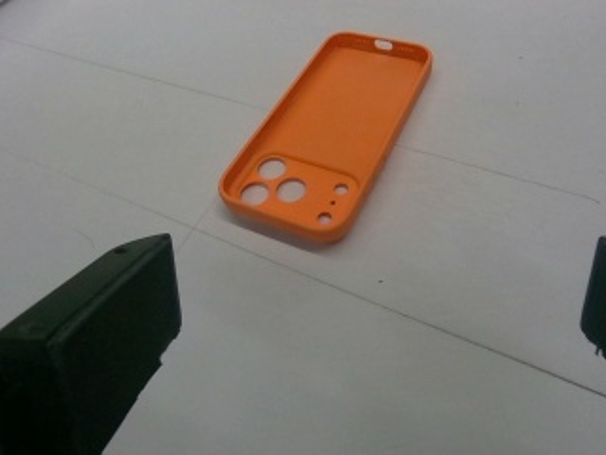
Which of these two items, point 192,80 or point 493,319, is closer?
point 493,319

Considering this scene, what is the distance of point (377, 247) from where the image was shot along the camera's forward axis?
20.2 centimetres

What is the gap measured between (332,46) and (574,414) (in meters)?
0.26

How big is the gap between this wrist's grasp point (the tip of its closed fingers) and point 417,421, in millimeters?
91

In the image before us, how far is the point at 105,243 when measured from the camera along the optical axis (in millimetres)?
236

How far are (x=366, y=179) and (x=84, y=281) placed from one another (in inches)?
6.26

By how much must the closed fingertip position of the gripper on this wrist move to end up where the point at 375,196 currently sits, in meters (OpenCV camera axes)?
(0.020, -0.023, 0.107)

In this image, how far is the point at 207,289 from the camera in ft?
0.69

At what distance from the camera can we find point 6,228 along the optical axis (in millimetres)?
256

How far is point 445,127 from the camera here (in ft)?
0.76

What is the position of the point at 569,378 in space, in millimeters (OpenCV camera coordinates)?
(107, 61, 156)

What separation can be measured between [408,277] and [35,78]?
0.32 m

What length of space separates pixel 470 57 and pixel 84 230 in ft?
0.85

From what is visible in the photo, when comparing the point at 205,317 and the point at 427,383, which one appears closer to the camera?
the point at 427,383

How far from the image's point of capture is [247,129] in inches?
10.32

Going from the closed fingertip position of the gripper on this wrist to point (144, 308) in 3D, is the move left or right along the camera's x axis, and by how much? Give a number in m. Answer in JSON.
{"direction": "left", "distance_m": 0.049}

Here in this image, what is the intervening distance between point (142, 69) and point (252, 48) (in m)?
0.08

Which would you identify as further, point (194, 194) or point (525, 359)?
point (194, 194)

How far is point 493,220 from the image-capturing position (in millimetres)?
197

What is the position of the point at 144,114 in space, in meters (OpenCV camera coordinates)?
(-0.106, -0.076, 0.288)

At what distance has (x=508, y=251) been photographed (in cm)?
18.8

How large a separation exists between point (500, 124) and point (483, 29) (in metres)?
0.09

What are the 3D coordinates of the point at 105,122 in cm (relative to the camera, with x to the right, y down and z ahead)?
(-13.3, -7.1, 29.1)

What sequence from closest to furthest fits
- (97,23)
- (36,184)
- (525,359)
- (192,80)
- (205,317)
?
(525,359), (205,317), (36,184), (192,80), (97,23)

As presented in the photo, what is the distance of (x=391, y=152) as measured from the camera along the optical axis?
231 mm

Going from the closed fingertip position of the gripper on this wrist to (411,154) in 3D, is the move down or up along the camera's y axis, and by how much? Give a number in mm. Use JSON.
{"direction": "up", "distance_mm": 48}

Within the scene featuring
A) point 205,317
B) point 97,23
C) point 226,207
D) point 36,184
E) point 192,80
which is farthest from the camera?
point 97,23
